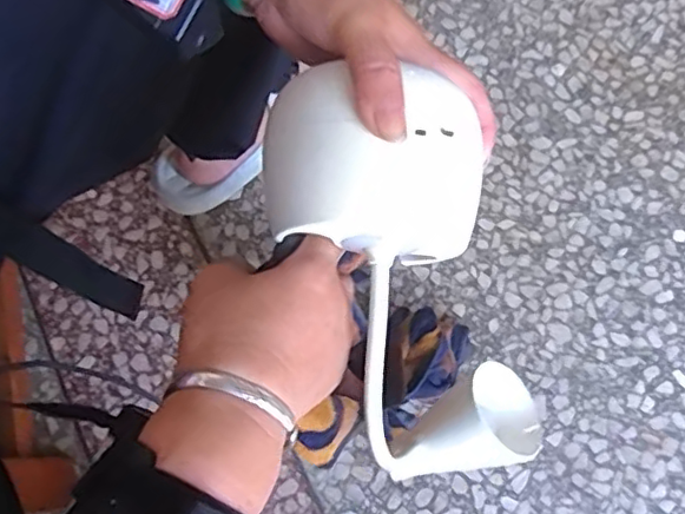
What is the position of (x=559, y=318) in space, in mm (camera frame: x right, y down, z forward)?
(230, 66, 704)

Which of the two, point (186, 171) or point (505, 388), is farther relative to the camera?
point (186, 171)

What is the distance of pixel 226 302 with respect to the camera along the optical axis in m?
0.30

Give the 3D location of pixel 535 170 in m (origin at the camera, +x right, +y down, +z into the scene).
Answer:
(0.219, -0.098, 0.754)

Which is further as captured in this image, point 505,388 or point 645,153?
point 645,153

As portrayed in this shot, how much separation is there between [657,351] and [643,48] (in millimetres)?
365

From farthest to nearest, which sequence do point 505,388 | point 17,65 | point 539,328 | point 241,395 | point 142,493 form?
point 539,328, point 505,388, point 17,65, point 241,395, point 142,493

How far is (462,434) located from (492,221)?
30.0 centimetres

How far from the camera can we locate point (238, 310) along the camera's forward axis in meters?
0.30

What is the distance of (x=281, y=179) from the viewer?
31.7 centimetres

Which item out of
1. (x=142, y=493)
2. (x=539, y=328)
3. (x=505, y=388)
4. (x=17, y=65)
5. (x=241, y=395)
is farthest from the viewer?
(x=539, y=328)

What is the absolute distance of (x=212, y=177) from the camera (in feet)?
2.46

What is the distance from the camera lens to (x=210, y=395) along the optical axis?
275mm

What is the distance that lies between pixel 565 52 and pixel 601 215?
8.23 inches

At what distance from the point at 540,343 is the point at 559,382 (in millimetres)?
44

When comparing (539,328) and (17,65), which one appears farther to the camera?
(539,328)

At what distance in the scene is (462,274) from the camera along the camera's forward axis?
72.4 centimetres

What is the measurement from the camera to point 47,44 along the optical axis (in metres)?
0.43

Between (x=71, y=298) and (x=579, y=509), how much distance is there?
0.56 m

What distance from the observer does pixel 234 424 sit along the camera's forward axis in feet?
0.88

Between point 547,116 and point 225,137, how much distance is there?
42.3 centimetres

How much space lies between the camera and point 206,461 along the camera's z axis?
0.844ft

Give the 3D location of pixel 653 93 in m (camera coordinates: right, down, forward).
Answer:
(0.366, -0.193, 0.772)
